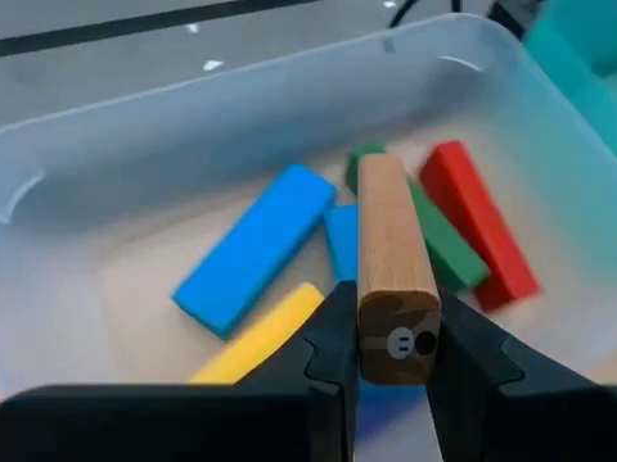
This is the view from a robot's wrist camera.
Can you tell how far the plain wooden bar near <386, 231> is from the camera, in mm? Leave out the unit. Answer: 102
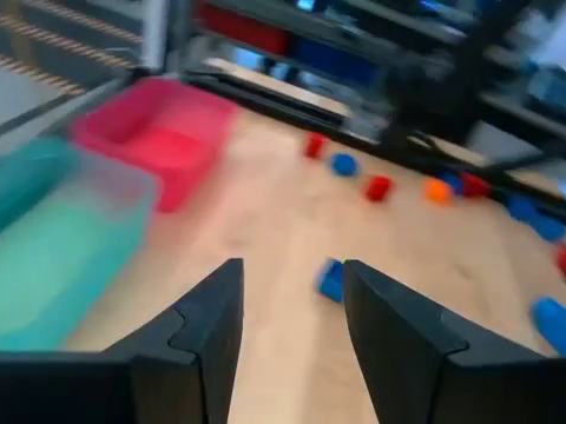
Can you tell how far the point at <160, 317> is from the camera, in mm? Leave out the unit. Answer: 70
